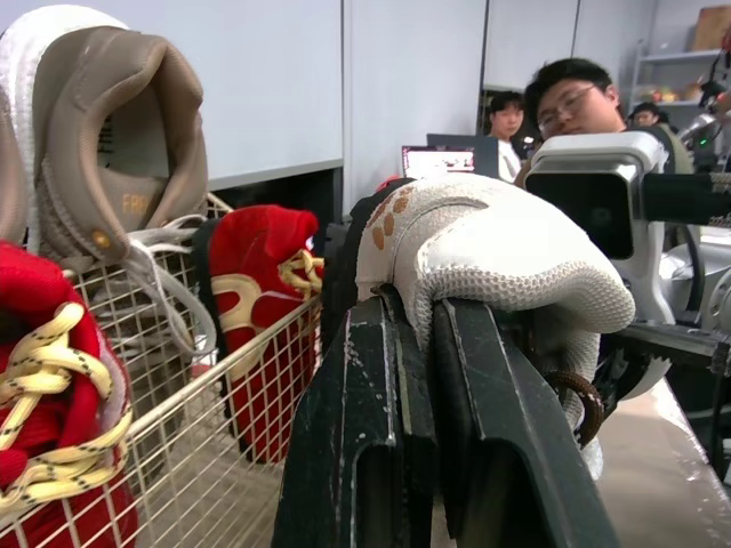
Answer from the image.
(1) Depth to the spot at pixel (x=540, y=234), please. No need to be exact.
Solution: Somewhere near 3 in.
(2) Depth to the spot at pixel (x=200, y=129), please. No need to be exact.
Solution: Somewhere near 10 in.
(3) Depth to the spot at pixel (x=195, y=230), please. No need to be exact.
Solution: Somewhere near 10 in.
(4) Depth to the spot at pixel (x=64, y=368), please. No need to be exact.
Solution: Somewhere near 5 in.
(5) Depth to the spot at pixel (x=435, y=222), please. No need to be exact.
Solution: Somewhere near 3 in.
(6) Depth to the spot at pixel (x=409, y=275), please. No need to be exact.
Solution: Somewhere near 3 in.
